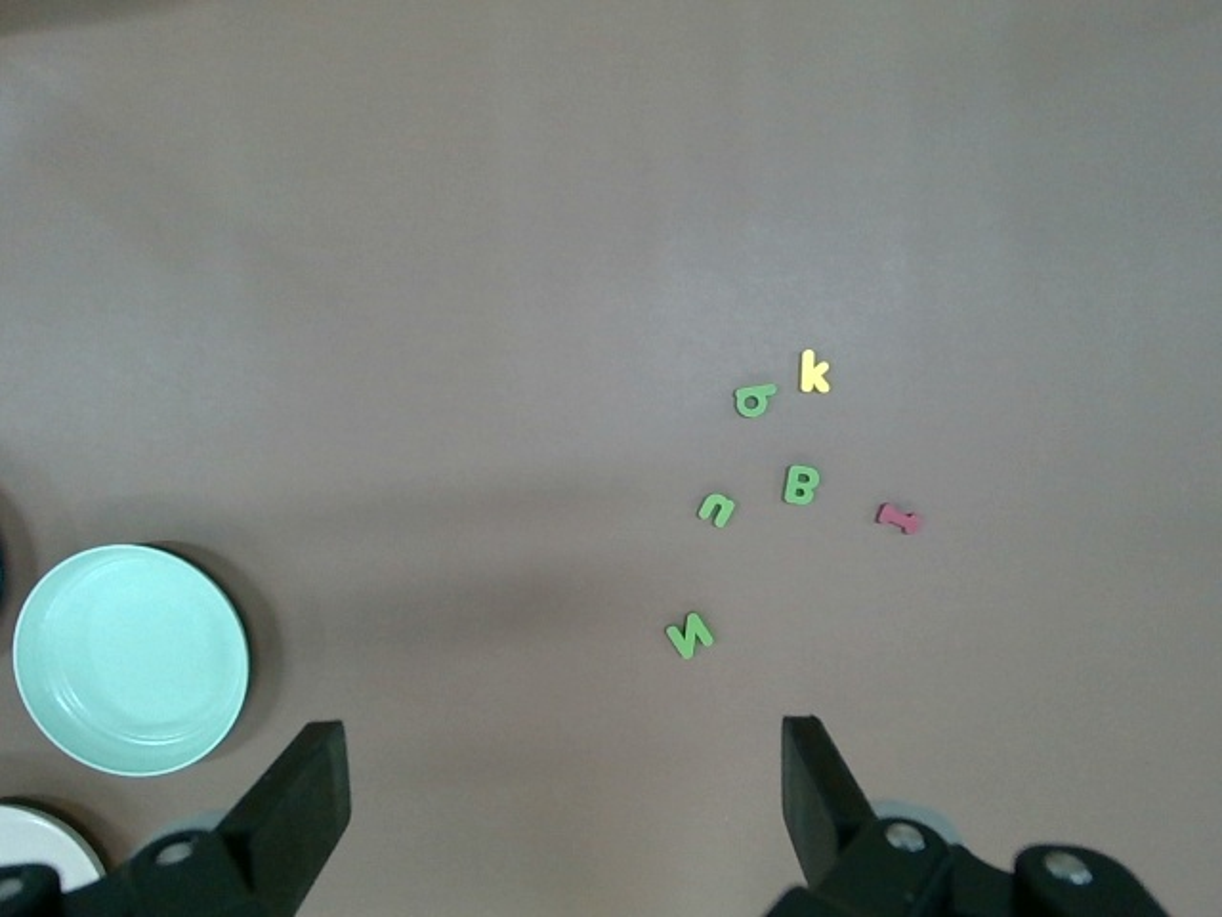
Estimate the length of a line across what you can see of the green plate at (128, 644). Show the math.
Physical size ≈ 19.7 cm
Edge pixels: (131, 545), (131, 774)
Size in the image = 774 - 545 = 229 px
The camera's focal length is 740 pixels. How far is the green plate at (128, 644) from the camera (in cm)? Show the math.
Depth = focal length · physical size / size in the image = 740 · 19.7 / 229 = 63.7 cm
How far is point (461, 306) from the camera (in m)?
0.600
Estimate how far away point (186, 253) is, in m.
0.604
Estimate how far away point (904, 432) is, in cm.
59.7
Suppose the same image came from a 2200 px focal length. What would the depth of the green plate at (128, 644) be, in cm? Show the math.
Depth = focal length · physical size / size in the image = 2200 · 19.7 / 229 = 189.3 cm
